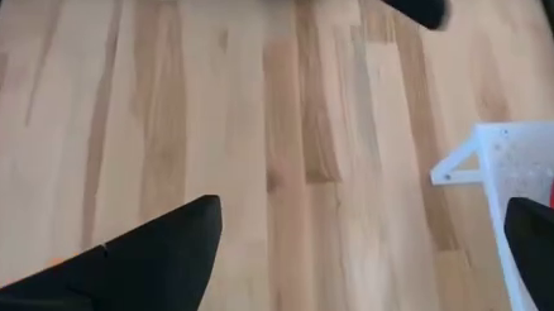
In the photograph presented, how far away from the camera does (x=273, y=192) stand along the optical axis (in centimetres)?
45.5

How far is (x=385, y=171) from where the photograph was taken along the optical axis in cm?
45.9

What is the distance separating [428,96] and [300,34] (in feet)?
0.597

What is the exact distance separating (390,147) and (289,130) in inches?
4.74

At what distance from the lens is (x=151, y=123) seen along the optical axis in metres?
0.487

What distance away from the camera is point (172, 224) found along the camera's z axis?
89mm

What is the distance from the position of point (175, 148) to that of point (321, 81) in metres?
0.190

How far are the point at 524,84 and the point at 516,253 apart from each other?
1.608 feet

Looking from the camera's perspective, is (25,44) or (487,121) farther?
(25,44)

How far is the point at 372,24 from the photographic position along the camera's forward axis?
1.737 ft

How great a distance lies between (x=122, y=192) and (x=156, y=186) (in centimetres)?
3.5

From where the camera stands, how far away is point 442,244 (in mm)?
429

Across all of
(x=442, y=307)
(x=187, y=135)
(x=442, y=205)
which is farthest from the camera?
(x=187, y=135)

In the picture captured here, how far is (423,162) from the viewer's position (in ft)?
1.513

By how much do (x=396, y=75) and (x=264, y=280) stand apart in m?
0.291

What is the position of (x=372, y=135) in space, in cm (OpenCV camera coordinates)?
(11.4, -2.3, 47.5)

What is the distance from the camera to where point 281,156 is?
1.541ft

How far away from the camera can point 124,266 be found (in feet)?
0.233

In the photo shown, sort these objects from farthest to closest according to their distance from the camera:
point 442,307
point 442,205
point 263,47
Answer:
point 263,47
point 442,205
point 442,307

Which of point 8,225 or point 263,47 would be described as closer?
point 8,225

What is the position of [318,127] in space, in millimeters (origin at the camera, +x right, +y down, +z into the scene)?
(50, -34, 480)

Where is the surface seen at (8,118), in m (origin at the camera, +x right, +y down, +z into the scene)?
(-0.298, -0.042, 0.494)

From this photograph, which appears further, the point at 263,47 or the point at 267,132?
the point at 263,47
